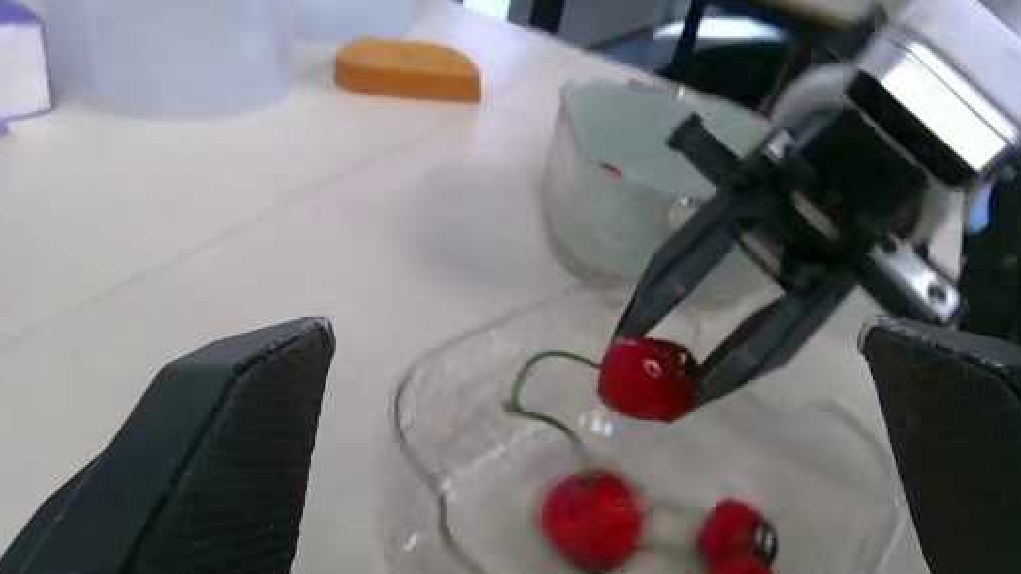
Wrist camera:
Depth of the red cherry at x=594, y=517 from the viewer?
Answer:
approximately 28.9 cm
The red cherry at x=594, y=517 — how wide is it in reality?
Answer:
approximately 3.8 cm
